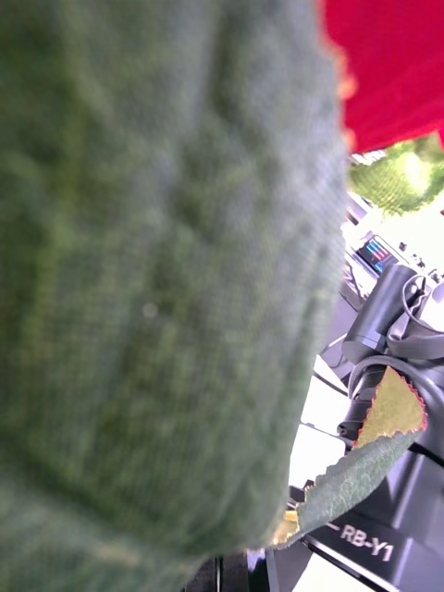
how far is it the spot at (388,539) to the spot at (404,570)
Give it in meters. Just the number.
0.014
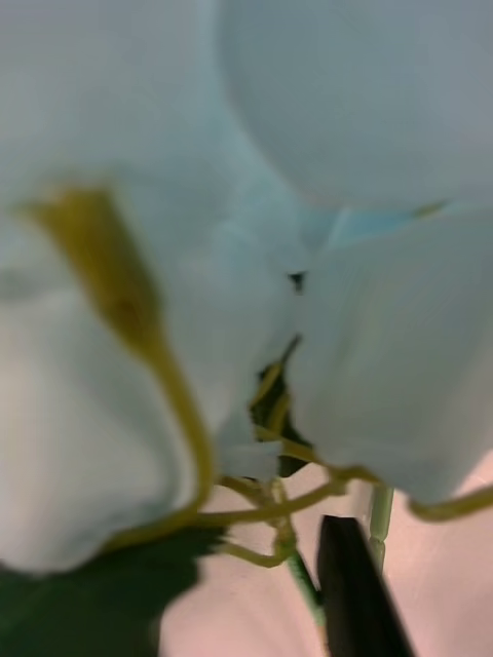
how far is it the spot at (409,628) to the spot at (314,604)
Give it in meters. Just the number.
0.039
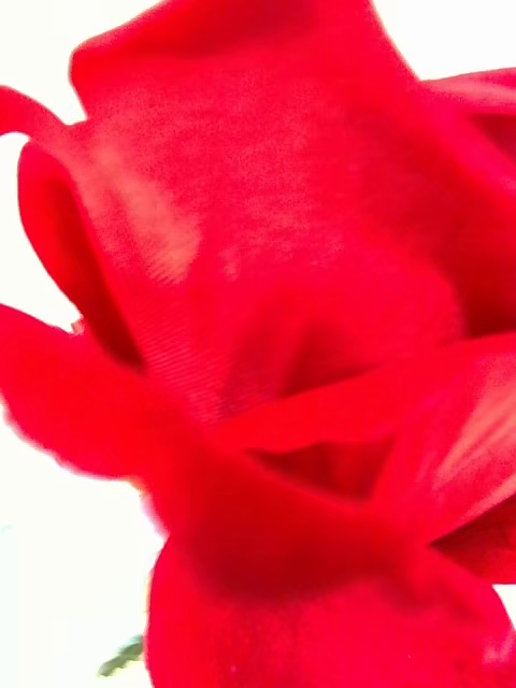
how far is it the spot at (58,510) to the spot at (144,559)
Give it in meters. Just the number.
0.077
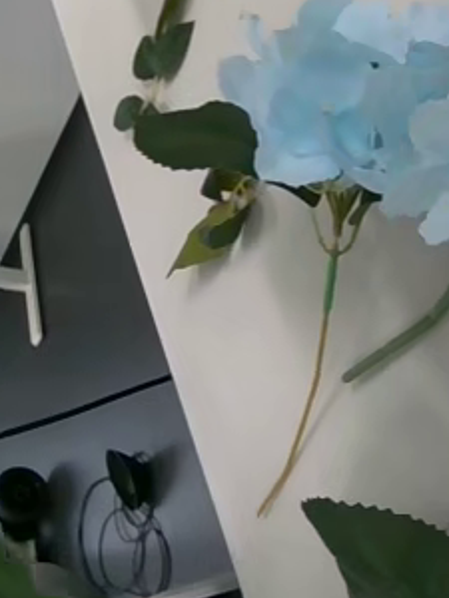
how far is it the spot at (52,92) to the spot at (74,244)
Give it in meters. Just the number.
0.595
